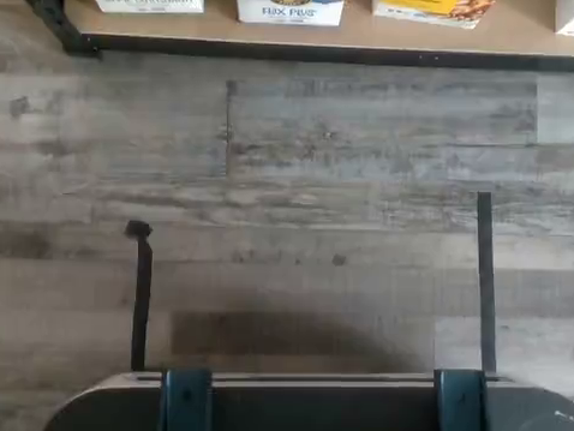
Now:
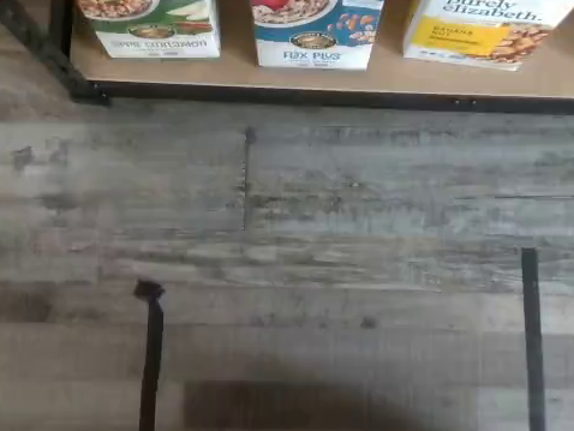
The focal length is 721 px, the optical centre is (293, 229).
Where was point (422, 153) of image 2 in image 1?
[389, 105]
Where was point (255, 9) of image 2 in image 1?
out of view
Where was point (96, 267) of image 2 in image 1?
[89, 208]
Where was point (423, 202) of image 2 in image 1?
[389, 150]
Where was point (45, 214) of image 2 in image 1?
[40, 159]
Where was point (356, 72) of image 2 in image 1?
[329, 28]
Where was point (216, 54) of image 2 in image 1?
[200, 10]
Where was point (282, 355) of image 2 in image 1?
[261, 289]
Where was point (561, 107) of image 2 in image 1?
[515, 63]
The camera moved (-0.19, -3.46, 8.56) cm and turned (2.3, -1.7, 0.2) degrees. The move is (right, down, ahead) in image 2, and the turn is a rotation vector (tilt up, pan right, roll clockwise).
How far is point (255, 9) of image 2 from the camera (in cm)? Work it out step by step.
In image 1: out of view, so can't triangulate
Estimated depth ≈ 69.6 cm
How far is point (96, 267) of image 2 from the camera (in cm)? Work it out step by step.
In image 1: (89, 208)
Lens distortion: small
Without the rotation = (89, 208) rotated by (-2.3, 1.7, -0.2) degrees = (112, 238)
Disparity in y = 238 - 267 = -29 px
Pixels from centre = 238 - 229 = 9 px
Depth = (focal length · move down - pixels from centre · move ahead) / disparity = (721 · (-3.46) - 9 · 8.56) / (-29) = (-2494.66 - 77.04) / (-29) = -2571.7 / (-29) = 88.7 cm
